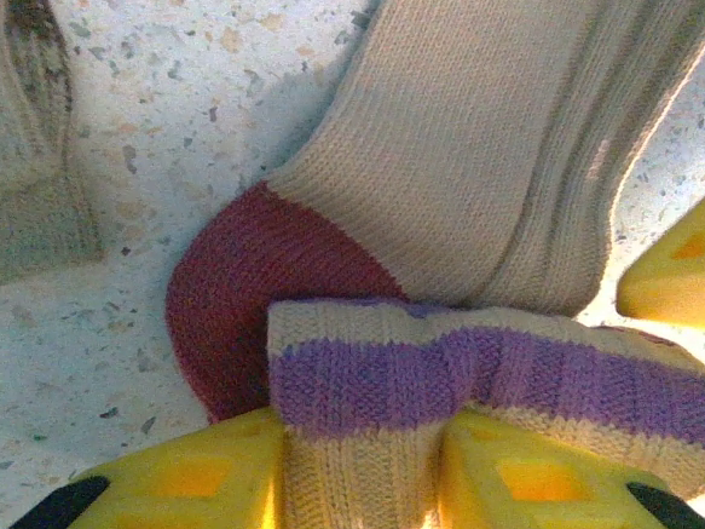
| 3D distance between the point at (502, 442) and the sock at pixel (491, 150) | 6.7 centimeters. |
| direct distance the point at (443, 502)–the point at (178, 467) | 4.1 centimeters. |
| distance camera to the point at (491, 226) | 10.8 centimeters. |
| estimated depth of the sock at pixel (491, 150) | 11.1 centimeters. |
